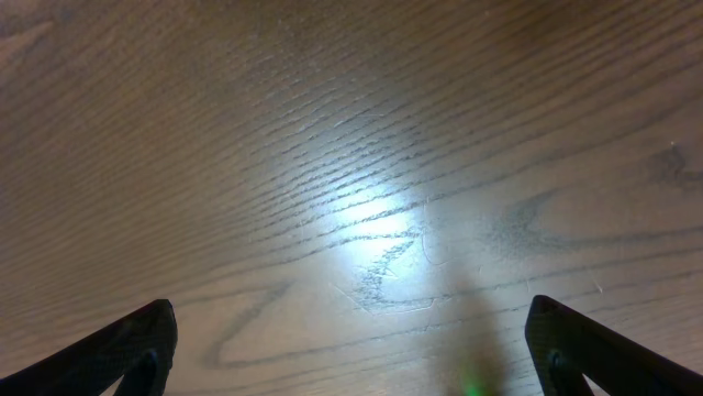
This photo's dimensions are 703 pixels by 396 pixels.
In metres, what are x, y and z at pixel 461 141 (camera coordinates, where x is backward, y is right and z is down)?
(-0.175, 0.056, -0.027)

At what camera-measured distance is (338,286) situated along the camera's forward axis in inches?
8.83

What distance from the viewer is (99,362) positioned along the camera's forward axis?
0.07 meters

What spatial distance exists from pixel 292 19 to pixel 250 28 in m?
0.02

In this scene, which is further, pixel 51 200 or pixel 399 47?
pixel 51 200

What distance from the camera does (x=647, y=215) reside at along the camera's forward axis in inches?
7.20

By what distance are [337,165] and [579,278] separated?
15.4cm

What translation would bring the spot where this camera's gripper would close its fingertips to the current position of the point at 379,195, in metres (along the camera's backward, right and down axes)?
(-0.098, 0.017, -0.035)

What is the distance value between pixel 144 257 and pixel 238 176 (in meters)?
0.09

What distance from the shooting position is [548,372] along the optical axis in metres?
0.08

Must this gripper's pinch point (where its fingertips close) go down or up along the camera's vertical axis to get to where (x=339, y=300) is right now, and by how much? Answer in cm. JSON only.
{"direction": "down", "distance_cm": 3.2}

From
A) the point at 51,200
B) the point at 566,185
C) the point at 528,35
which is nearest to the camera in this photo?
the point at 528,35

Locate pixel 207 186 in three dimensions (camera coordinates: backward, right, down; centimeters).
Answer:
(-20.1, -8.0, -0.6)

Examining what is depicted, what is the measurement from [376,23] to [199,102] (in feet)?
0.31

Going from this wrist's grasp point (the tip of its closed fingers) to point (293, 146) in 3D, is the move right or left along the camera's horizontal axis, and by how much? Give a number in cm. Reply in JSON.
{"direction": "left", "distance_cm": 2.8}

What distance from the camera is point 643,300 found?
0.680 ft

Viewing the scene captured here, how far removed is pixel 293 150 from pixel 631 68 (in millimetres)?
158

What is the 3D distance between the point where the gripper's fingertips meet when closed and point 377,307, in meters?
0.14

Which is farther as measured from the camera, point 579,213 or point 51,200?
point 51,200

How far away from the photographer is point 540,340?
0.09 meters

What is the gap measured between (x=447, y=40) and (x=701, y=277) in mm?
195

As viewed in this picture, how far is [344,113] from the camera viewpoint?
175 mm

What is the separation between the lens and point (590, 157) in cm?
17.2

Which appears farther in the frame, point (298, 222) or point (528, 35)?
point (298, 222)

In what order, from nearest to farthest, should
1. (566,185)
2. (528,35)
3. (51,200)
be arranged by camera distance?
(528,35) → (566,185) → (51,200)

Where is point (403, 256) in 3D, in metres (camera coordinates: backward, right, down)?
(-0.209, 0.033, 0.035)

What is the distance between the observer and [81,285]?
24.7cm
